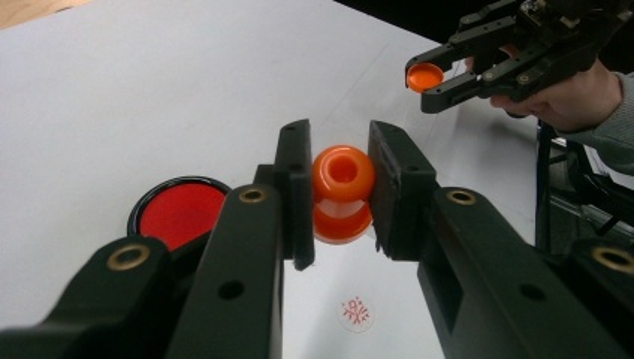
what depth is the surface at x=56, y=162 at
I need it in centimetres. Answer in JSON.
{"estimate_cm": 21.9}
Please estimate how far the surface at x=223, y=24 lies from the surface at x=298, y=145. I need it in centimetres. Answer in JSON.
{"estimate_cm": 34.4}
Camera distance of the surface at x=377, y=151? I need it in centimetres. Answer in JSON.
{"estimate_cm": 9.7}
